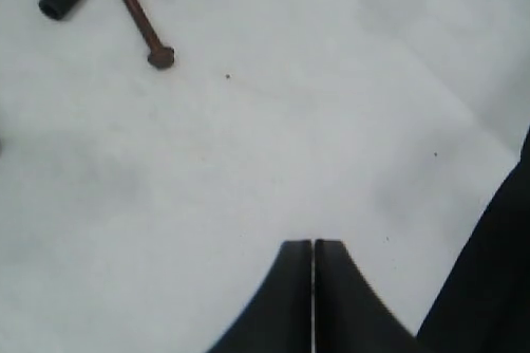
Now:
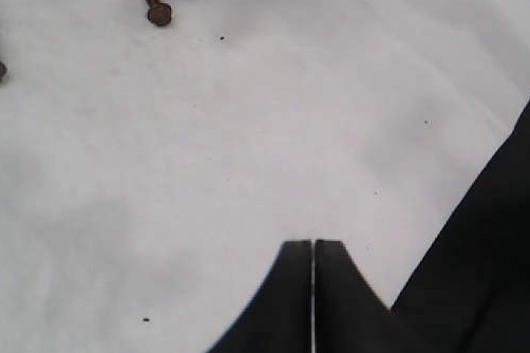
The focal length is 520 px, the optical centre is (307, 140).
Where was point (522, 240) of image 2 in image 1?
[526, 276]
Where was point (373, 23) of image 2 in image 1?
[381, 45]
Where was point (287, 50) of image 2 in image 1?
[295, 84]
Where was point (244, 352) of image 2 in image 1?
on the gripper
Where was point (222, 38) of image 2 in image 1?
[228, 76]
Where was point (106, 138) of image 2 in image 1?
[111, 208]
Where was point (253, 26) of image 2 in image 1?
[259, 59]
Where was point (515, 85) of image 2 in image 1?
[522, 104]
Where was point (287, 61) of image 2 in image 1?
[296, 98]
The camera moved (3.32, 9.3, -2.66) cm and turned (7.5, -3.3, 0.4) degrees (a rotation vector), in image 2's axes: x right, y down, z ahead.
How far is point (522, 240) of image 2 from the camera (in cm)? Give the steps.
Match in image 1: (526, 276)
Lens distortion: small
Without the rotation = (526, 276) rotated by (-7.5, 3.3, -0.4) degrees = (574, 355)
Disparity in y = 355 - 240 = 115 px
Pixels from centre = 355 - 140 = 215 px
Depth = (focal length * move down - pixels from centre * move ahead) / disparity = (520 * 9.3 - 215 * (-2.66)) / 115 = (4836 - (-571.9)) / 115 = 5407.9 / 115 = 47.0 cm
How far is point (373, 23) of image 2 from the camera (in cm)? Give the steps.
Match in image 1: (381, 45)
Lens distortion: small
Without the rotation = (381, 45) rotated by (-7.5, 3.3, -0.4) degrees = (410, 113)
Disparity in y = 113 - 23 = 90 px
Pixels from centre = 113 - 140 = -27 px
Depth = (focal length * move down - pixels from centre * move ahead) / disparity = (520 * 9.3 - (-27) * (-2.66)) / 90 = (4836 - 71.82) / 90 = 4764.18 / 90 = 52.9 cm
